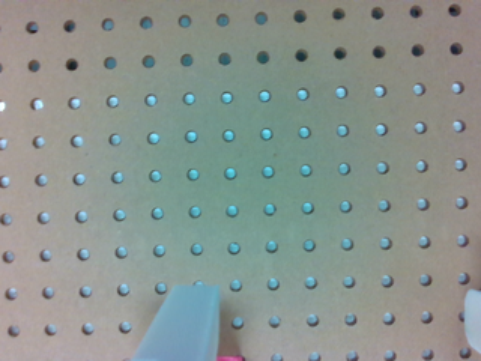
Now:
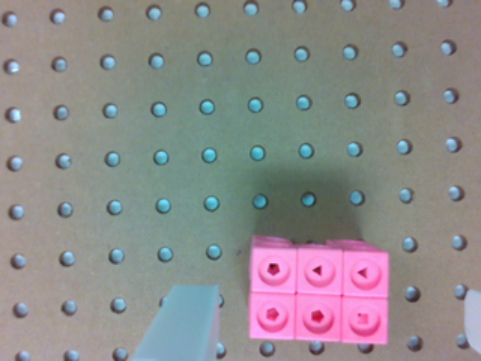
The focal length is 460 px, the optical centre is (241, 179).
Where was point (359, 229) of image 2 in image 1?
[238, 347]
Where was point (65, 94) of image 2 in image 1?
[11, 242]
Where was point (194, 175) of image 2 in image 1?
[111, 305]
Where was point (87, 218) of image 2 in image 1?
[30, 338]
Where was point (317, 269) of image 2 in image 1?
out of view
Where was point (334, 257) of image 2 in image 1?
out of view
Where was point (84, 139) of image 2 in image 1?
[26, 277]
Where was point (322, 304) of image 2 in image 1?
out of view
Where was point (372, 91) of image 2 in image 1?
[248, 241]
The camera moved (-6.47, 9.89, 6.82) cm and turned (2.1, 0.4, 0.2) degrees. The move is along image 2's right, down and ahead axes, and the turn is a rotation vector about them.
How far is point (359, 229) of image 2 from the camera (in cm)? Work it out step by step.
In image 1: (238, 347)
Lens distortion: small
With the camera's turn undone = (238, 347) rotated by (-2.1, -0.4, -0.2) degrees = (235, 366)
Shift in y = 366 − 229 = 137 px
Pixels from centre = 366 − 179 = 187 px
Depth = (focal length × move down − pixels from centre × move ahead) / shift = (460 × 9.89 − 187 × 6.82) / 137 = (4549.4 − 1275.34) / 137 = 3274.06 / 137 = 23.9 cm
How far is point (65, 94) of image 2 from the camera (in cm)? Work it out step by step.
In image 1: (11, 242)
Lens distortion: small
With the camera's turn undone = (11, 242) rotated by (-2.1, -0.4, -0.2) degrees = (6, 260)
Shift in y = 260 − 94 = 166 px
Pixels from centre = 260 − 179 = 81 px
Depth = (focal length × move down − pixels from centre × move ahead) / shift = (460 × 9.89 − 81 × 6.82) / 166 = (4549.4 − 552.42) / 166 = 3996.98 / 166 = 24.1 cm
